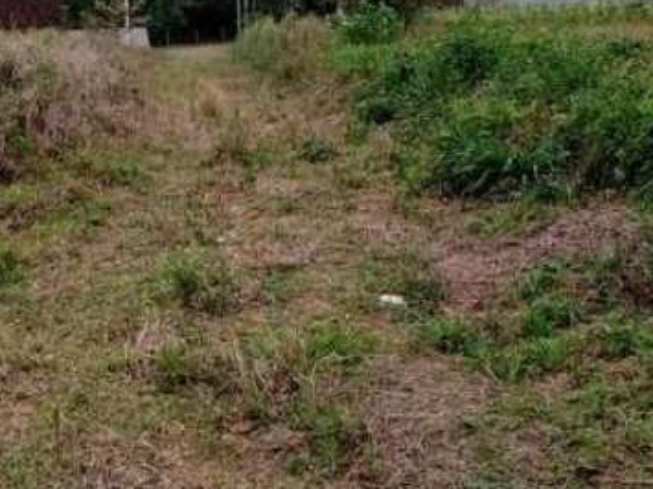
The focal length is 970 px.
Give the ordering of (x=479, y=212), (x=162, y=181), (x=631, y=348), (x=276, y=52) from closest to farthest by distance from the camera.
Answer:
(x=631, y=348) < (x=479, y=212) < (x=162, y=181) < (x=276, y=52)

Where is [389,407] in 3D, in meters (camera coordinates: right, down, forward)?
(0.21, 0.54, 3.31)

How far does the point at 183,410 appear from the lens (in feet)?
11.0

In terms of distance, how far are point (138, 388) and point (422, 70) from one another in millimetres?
4828

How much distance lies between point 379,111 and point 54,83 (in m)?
2.51

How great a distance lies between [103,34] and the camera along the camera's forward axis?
11.6m

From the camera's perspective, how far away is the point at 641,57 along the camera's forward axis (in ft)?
21.7

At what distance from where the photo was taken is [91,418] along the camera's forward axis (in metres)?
3.28

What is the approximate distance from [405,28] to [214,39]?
60.7 feet

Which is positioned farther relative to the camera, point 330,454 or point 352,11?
point 352,11

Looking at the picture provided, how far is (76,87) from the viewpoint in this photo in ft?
24.6

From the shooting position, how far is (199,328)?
3996 millimetres

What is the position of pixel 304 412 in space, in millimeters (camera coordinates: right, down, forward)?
(-74, 550, 3208)

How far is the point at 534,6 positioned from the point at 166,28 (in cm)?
1849

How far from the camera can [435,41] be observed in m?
8.51

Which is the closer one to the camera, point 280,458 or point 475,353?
point 280,458

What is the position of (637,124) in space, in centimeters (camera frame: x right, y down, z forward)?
(161, -63, 516)

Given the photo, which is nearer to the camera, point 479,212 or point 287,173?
point 479,212

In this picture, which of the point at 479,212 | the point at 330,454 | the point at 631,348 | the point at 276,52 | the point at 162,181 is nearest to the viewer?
the point at 330,454

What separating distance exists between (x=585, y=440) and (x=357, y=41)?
25.7 ft

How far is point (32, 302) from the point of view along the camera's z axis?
14.1 ft

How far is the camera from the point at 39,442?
3.13 meters

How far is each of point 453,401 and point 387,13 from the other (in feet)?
25.6
